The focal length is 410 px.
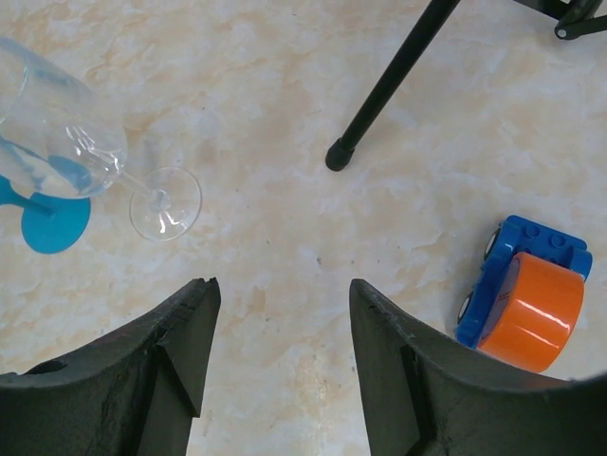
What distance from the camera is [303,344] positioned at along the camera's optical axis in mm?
305

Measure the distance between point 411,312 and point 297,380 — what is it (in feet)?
0.32

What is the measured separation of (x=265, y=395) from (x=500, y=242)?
0.642 ft

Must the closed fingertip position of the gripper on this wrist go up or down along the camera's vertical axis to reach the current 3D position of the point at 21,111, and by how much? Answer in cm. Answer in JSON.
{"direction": "up", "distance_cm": 7.5}

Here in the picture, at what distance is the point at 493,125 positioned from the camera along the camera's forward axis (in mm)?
321

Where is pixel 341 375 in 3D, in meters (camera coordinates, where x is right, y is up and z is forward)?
(0.027, -0.106, 0.294)

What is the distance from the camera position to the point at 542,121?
1.034ft

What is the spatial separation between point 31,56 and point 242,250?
19.1 cm

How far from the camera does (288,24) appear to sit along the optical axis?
0.38 m

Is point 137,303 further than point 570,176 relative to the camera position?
Yes

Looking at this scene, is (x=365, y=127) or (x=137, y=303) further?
(x=137, y=303)

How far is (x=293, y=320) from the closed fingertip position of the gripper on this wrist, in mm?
170

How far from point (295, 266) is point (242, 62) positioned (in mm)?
201

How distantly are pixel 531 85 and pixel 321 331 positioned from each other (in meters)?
0.25

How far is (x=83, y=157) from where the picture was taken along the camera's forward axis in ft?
0.74

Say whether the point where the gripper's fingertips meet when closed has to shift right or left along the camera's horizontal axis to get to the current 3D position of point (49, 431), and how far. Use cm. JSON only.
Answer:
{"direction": "left", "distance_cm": 2.3}

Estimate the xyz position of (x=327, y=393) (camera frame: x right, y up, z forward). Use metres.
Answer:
(0.017, -0.118, 0.293)

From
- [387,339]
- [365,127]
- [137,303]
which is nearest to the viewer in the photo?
[387,339]

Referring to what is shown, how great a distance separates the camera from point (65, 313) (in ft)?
1.15

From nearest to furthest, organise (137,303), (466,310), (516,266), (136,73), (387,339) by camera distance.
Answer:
1. (387,339)
2. (516,266)
3. (466,310)
4. (137,303)
5. (136,73)

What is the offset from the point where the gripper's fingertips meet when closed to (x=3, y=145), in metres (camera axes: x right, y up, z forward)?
(-0.133, 0.060, 0.039)

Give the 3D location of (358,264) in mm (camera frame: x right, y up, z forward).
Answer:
(41, -28, 313)

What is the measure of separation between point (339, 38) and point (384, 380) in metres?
0.34

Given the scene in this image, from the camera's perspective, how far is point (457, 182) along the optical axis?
0.32 metres

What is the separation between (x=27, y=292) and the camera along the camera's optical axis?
363 millimetres

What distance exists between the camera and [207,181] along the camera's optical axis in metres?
0.36
